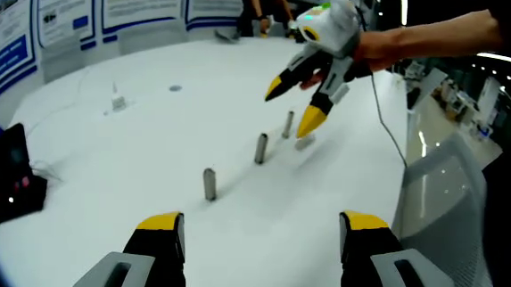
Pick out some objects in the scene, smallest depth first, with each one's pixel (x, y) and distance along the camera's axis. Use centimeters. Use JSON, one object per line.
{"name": "metal cylinder", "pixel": [209, 175], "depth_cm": 21.3}
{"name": "metal cylinder", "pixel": [259, 155], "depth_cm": 30.3}
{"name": "metal cylinder", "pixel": [301, 143], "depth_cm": 36.8}
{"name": "gray mesh chair", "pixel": [143, 36], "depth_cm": 79.7}

